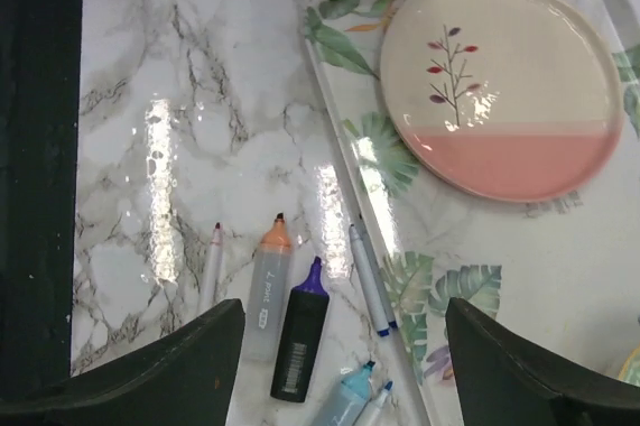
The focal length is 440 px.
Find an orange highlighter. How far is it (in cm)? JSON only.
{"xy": [265, 305], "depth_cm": 29.6}
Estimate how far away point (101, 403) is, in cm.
7.0
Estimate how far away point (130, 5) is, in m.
0.336
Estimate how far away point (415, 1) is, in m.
0.363
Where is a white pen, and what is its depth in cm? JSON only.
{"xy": [370, 288], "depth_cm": 32.0}
